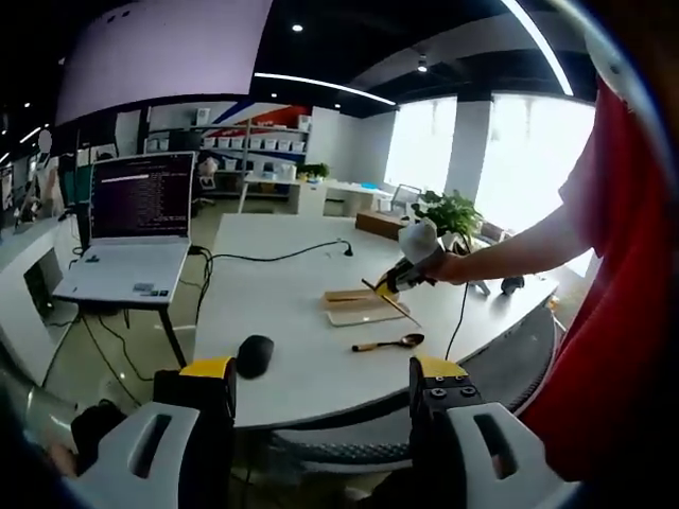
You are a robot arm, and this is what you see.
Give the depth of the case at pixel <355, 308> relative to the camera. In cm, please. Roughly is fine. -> 59 cm
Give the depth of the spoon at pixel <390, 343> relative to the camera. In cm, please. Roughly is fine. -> 48 cm
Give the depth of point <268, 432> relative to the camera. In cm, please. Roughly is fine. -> 26 cm
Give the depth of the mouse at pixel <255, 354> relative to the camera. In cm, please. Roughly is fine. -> 36 cm
